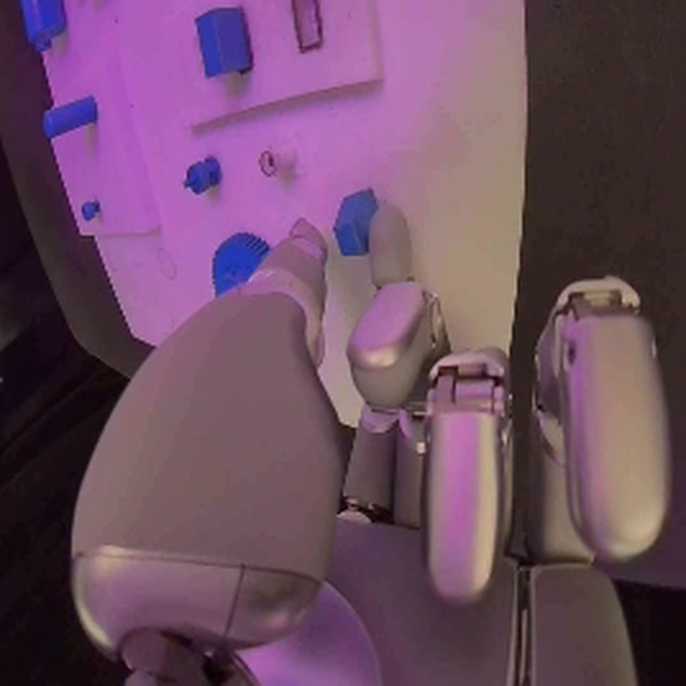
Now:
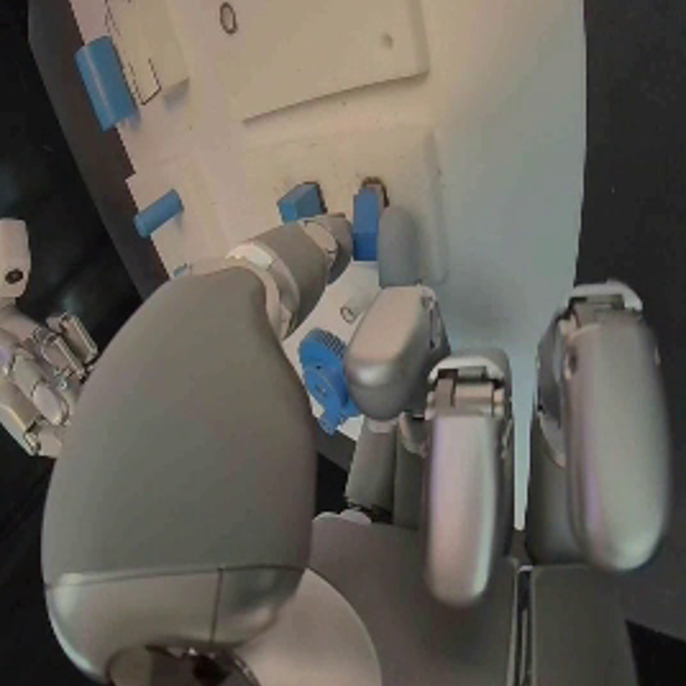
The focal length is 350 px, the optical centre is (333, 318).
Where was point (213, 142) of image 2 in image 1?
[138, 25]
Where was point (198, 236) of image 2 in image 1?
[111, 150]
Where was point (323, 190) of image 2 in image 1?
[246, 15]
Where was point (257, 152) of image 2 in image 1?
[181, 7]
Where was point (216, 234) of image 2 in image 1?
[131, 145]
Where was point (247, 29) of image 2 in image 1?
out of view
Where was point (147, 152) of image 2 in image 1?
[70, 75]
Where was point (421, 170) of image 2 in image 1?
out of view
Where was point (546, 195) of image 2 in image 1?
out of view
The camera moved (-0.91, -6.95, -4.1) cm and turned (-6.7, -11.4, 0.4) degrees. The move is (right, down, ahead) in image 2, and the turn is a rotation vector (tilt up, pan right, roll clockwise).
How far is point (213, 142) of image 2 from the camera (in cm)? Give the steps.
Same point in image 1: (138, 25)
Lens distortion: too large to triangulate
Estimated depth ≈ 20.7 cm
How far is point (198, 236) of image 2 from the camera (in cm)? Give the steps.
Same point in image 1: (111, 150)
Lens distortion: too large to triangulate
Estimated depth ≈ 27.1 cm
